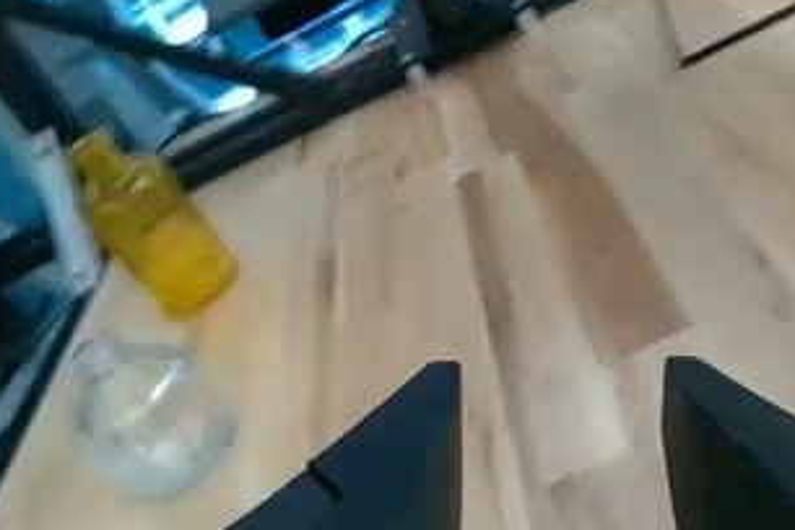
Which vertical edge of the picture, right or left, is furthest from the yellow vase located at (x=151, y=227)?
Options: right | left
right
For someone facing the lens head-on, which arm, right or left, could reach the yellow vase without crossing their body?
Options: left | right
right
